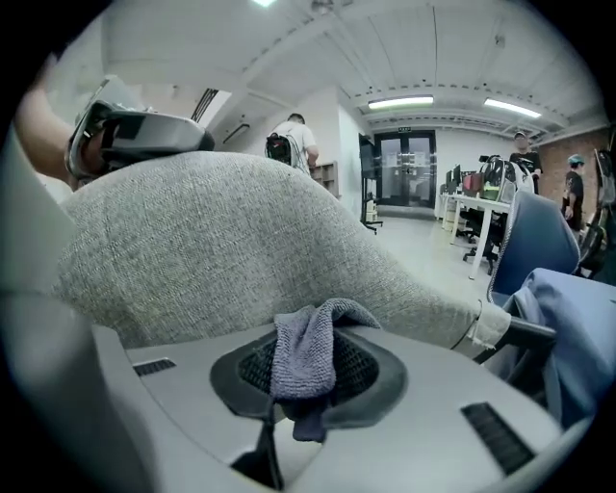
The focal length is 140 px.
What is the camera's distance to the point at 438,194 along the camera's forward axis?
134.45 inches

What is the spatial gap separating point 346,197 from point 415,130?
364.0 centimetres

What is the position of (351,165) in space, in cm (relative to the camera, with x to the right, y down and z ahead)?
(83.9, -173.7, 274.8)

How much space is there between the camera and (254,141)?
3453mm

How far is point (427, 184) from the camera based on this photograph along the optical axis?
356.7 cm

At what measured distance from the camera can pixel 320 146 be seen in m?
2.510

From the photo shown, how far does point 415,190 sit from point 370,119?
98.55 inches

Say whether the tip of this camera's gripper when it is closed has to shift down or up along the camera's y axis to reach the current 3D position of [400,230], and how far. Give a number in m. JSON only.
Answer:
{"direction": "up", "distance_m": 0.429}

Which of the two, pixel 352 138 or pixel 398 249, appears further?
pixel 352 138

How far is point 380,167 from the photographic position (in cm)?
423.9

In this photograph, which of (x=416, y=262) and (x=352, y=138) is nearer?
(x=416, y=262)

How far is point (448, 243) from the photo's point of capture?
1.934 m

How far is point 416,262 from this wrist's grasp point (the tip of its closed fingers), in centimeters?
190.0

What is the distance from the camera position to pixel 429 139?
302.5cm

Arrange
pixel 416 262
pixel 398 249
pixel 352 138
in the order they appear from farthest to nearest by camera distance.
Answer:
1. pixel 352 138
2. pixel 398 249
3. pixel 416 262

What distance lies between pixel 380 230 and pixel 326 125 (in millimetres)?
2362

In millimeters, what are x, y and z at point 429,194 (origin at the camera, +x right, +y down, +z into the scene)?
(3642, -1680, 3628)

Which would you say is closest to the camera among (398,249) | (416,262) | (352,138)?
(416,262)

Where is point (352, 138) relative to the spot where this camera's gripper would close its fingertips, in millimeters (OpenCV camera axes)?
(892, -2423, 2535)

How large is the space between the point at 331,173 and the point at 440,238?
236.2cm

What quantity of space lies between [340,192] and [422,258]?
1.742 meters

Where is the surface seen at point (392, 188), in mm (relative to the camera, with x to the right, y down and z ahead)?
(2665, -1991, 4274)

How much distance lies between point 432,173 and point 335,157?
11.043 ft

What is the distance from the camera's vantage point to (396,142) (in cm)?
366.1

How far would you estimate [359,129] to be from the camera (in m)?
2.880
